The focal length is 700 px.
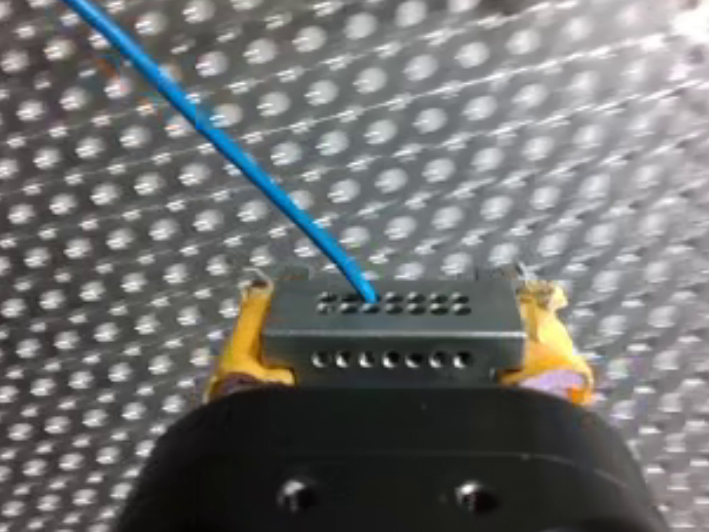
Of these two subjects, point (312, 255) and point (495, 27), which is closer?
point (495, 27)

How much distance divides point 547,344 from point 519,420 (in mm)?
40

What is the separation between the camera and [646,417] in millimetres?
301

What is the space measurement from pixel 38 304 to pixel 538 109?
0.234 meters

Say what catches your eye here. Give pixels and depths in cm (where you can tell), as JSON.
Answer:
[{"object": "connector", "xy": [389, 330], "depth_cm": 11.4}, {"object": "blue cable", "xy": [220, 142]}]

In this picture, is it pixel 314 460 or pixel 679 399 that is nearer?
pixel 314 460

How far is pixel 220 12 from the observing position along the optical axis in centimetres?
27.9

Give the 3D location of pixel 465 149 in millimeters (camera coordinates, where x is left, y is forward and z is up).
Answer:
(-44, 279, 46)

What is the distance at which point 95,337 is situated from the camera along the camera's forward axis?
1.075 feet

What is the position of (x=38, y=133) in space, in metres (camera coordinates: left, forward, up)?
(0.132, 0.304, 0.056)

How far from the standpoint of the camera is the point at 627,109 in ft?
0.871

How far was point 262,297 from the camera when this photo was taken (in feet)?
0.421

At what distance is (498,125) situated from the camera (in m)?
0.275

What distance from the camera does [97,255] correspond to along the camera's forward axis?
1.037 ft

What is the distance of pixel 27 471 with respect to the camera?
0.354m

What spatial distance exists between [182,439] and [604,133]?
0.756ft

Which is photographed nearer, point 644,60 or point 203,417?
point 203,417
